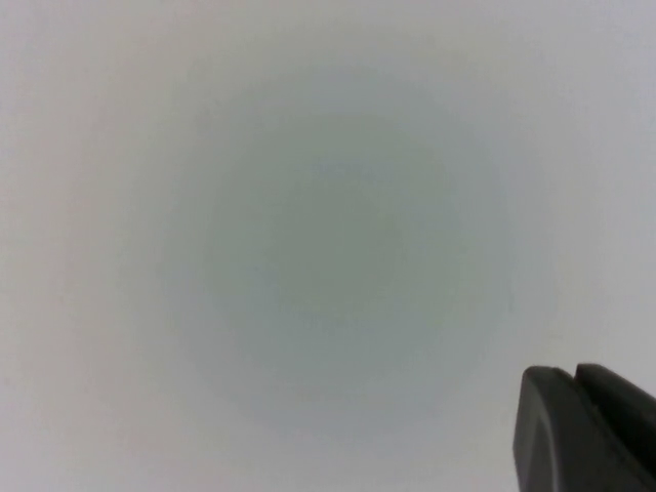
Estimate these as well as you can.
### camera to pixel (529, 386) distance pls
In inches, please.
4.2 inches

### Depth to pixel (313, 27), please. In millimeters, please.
543 millimeters

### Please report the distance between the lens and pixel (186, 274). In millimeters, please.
546 millimeters

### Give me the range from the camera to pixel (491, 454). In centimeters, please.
58.4 centimeters

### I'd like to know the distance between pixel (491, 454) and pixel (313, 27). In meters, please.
0.423 meters

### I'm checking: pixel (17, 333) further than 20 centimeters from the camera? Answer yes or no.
yes

